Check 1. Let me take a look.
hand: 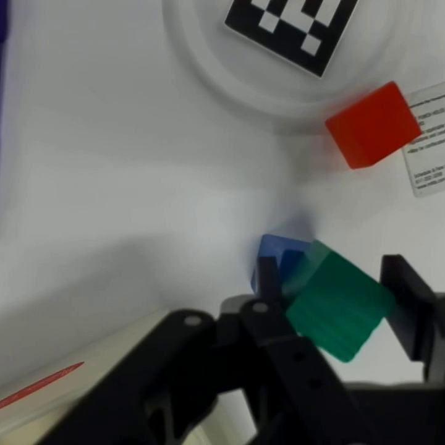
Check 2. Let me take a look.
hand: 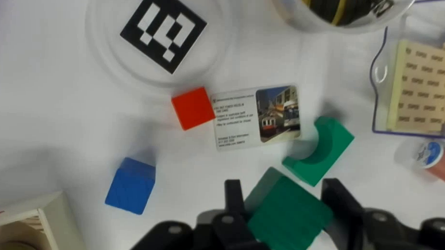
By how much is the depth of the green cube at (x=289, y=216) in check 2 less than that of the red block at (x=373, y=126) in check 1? 5.8 centimeters
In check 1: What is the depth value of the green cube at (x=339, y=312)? approx. 15.0 centimeters
